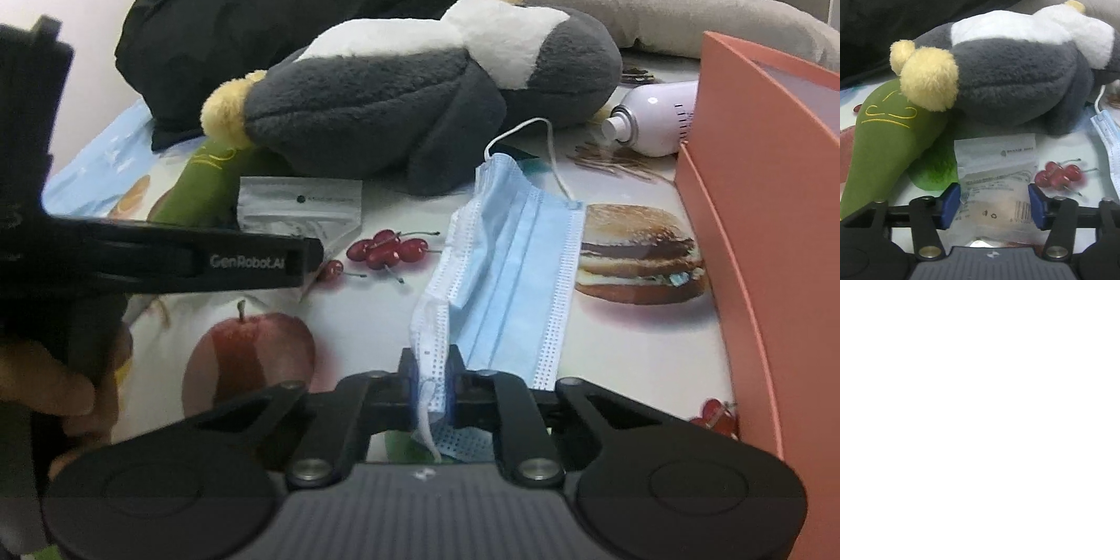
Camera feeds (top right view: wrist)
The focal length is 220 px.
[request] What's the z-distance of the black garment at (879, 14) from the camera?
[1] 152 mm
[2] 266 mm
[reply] 2
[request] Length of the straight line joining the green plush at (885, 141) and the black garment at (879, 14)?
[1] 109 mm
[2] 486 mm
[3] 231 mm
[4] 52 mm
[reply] 3
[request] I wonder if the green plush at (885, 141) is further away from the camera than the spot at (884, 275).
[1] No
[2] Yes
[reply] 2
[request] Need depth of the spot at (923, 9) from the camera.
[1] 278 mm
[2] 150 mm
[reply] 1
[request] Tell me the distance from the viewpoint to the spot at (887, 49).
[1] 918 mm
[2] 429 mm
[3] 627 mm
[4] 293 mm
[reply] 4
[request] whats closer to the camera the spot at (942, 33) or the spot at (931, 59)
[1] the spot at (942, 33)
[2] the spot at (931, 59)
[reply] 2
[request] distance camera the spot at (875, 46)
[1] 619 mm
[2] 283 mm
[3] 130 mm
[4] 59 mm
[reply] 2
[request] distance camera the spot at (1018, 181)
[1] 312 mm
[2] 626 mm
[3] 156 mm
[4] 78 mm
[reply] 3
